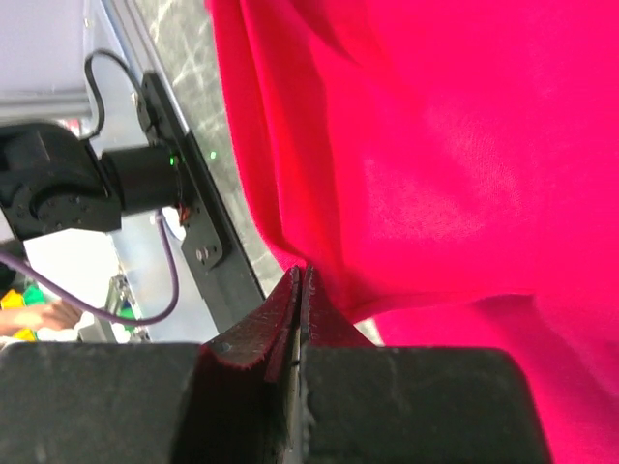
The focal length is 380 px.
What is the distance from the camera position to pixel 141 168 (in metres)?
0.33

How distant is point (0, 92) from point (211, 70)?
462mm

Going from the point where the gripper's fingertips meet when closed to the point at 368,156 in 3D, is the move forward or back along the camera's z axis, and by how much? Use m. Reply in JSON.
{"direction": "forward", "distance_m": 0.023}

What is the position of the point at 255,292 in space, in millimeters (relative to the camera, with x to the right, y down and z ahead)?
(-53, 54, 328)

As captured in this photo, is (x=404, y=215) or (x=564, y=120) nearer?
(x=564, y=120)

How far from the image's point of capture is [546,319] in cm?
13.1

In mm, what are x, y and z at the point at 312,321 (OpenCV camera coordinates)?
(-1, 22, 92)

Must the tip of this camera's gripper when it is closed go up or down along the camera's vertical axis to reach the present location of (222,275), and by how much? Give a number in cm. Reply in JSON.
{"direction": "down", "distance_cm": 2.5}

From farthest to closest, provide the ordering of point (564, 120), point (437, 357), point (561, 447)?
point (561, 447), point (564, 120), point (437, 357)

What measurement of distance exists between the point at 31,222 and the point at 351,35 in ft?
0.88

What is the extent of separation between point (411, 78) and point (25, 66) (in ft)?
2.01

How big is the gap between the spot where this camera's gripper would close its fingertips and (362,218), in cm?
4.1

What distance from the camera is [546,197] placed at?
0.407 feet

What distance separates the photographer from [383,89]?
0.16 metres

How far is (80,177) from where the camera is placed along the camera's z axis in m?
0.29

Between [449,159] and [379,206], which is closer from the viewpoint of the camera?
[449,159]

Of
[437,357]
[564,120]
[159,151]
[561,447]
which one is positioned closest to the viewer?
[437,357]

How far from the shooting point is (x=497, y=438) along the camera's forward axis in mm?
29

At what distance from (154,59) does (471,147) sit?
343 mm

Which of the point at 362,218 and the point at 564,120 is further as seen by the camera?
the point at 362,218

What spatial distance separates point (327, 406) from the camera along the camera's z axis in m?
0.03

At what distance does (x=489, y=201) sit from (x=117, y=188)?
0.980ft

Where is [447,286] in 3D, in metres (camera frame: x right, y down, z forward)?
(0.053, 0.023, 0.155)

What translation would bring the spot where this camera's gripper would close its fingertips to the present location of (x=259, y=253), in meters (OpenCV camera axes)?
(-0.042, 0.001, 0.162)

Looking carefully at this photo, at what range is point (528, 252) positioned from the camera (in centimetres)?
13.1

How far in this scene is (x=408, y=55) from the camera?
15.0 cm

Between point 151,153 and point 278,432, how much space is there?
0.33 metres
